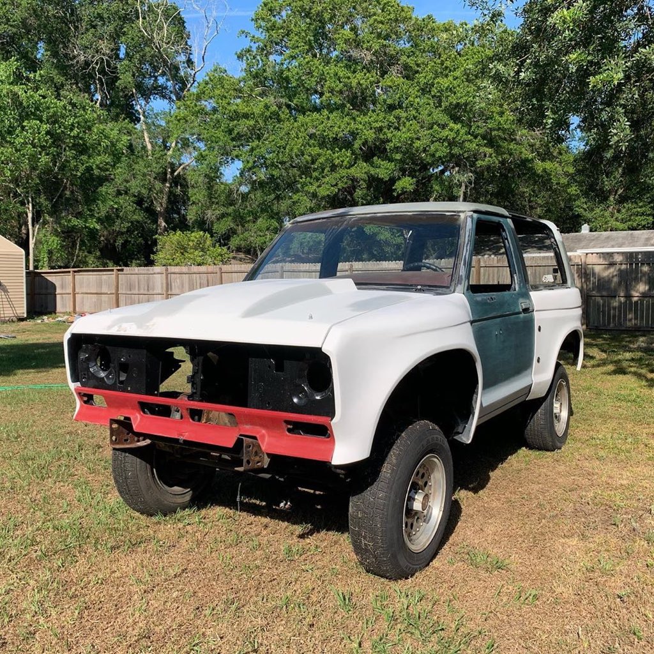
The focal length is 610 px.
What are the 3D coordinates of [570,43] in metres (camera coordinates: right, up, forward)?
(3.39, 3.94, 8.45)

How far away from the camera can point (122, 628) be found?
9.32 ft

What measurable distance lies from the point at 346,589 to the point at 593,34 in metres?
8.19

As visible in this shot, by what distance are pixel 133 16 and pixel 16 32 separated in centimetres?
750

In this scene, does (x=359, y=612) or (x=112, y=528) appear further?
(x=112, y=528)

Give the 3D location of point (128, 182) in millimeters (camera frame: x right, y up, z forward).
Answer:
(-12257, 8913, 37406)

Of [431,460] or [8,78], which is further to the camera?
[8,78]

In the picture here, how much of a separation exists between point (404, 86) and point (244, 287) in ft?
75.6

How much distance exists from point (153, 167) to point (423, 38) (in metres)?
19.1

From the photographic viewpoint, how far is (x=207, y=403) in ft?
9.87

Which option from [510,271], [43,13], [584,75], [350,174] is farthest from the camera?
[43,13]

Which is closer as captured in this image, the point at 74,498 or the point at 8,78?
the point at 74,498

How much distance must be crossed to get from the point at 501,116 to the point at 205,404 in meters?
23.3

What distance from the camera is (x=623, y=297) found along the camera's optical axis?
15438 millimetres

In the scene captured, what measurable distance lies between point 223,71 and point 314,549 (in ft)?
99.0

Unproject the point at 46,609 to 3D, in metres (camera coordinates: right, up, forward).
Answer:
(-1.38, -1.39, 2.99)

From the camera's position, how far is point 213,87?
2958 cm

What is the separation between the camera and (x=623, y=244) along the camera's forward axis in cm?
2591

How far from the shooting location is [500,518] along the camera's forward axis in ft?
13.2

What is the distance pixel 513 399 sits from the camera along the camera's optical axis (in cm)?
436

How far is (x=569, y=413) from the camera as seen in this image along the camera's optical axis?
580 centimetres

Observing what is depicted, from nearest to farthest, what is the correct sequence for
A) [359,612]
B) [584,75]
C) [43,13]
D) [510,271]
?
[359,612] < [510,271] < [584,75] < [43,13]

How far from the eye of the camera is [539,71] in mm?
9133
